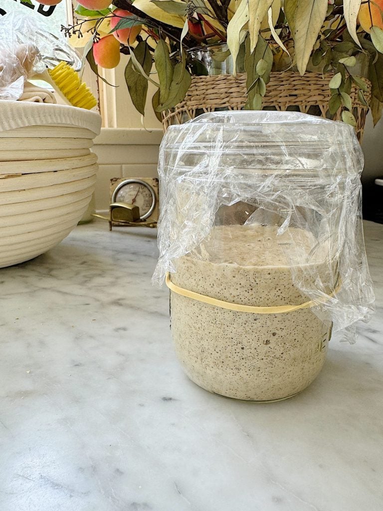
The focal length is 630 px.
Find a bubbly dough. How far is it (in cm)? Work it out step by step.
Position in the image: (247, 334)
Endpoints: (241, 227), (256, 400)
Apparent span = √((256 − 241)² + (400 − 227)²) = 174 px
Actual span ≈ 9.5 cm
Distance = focal length × actual span / apparent span = 630 × 9.5 / 174 = 34.4 cm
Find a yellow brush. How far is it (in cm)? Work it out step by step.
Position in the image: (69, 86)
Endpoints: (48, 69), (95, 106)
Apparent span = √((95 − 48)² + (106 − 69)²) = 60 px
Actual span ≈ 5.6 cm
Distance = focal length × actual span / apparent span = 630 × 5.6 / 60 = 58.8 cm
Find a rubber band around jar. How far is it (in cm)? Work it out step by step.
Position in the image: (245, 307)
Endpoints: (168, 287), (332, 296)
Apparent span = √((332 − 168)² + (296 − 287)²) = 164 px
Actual span ≈ 8.8 cm
Distance = focal length × actual span / apparent span = 630 × 8.8 / 164 = 33.8 cm
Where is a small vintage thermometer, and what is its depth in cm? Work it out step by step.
Position in the image: (134, 201)
Endpoints: (109, 220), (157, 186)
Apparent span = √((157 − 109)² + (220 − 186)²) = 59 px
Actual span ≈ 6.7 cm
Distance = focal length × actual span / apparent span = 630 × 6.7 / 59 = 71.5 cm
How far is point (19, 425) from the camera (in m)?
0.34
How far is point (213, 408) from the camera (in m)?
0.35
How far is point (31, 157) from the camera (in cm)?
48.8
